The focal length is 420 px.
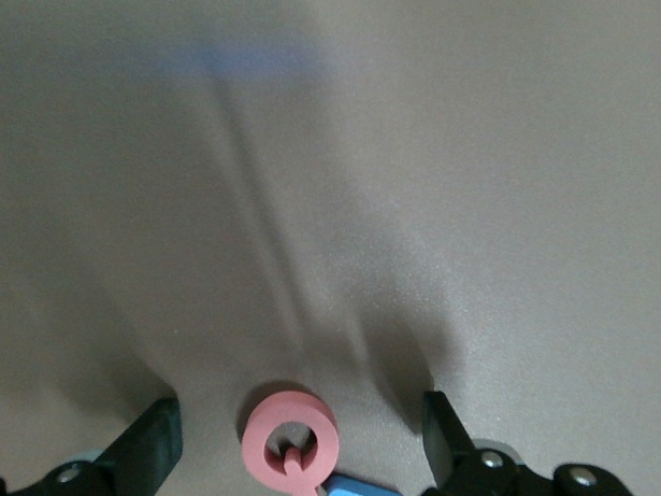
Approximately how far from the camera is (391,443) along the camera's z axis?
14.9 cm

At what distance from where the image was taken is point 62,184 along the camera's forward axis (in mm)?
134

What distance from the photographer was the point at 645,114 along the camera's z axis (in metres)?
0.145

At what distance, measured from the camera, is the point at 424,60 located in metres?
0.139

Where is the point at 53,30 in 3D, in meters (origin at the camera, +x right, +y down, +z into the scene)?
(-0.088, -0.069, 0.130)

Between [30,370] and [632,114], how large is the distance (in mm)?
225

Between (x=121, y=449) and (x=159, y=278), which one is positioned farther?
(x=159, y=278)

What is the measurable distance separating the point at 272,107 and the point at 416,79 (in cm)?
4.9

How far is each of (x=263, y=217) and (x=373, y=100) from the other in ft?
0.176

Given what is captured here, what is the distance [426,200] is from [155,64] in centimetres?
9.9

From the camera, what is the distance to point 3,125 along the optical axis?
131mm

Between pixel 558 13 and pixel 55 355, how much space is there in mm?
206

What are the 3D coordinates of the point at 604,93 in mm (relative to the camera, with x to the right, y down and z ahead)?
(96, -54, 144)

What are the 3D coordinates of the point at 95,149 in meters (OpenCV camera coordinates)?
(-0.076, -0.032, 0.134)

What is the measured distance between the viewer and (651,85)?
0.145 m

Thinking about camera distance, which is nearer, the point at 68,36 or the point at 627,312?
the point at 68,36

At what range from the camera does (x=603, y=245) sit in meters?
0.148

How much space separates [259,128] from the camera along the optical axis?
0.448 ft

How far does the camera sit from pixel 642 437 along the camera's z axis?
0.156 m

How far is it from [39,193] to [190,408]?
0.286ft
